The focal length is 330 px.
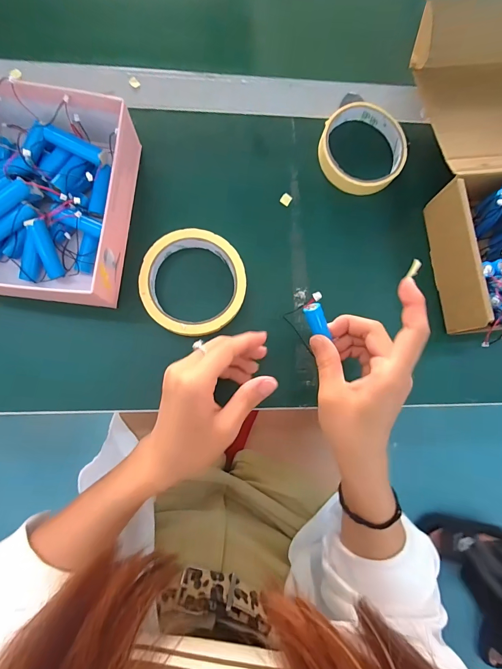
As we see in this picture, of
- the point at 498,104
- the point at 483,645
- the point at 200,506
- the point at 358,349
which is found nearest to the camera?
the point at 358,349

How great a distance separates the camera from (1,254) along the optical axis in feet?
0.957

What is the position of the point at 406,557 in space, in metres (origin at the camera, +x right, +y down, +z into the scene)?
(0.137, 0.197, 0.290)

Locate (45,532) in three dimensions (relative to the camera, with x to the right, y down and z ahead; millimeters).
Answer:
(-169, 163, 271)

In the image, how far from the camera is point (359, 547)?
300mm

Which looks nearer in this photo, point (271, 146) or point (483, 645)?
point (271, 146)

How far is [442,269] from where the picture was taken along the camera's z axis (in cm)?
31.8

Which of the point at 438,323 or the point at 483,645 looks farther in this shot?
the point at 483,645

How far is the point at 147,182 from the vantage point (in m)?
0.322

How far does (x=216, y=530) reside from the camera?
1.201 feet

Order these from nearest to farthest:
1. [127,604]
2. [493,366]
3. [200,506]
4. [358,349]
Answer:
[127,604] → [358,349] → [200,506] → [493,366]

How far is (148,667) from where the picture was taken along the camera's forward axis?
204 mm

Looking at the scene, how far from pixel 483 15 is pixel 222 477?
1.964 ft

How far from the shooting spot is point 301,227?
0.328 m

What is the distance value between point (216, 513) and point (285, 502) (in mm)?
105

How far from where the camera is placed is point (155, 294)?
1.010ft

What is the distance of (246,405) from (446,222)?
0.247 m

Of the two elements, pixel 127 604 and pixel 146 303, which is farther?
pixel 146 303

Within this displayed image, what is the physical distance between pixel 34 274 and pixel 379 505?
0.347 meters

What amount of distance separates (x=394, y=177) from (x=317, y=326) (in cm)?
18.3

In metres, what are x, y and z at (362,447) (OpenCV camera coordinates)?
(0.080, 0.082, 0.238)

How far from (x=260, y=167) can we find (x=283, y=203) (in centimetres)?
4.3

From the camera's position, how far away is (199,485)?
1.415 feet
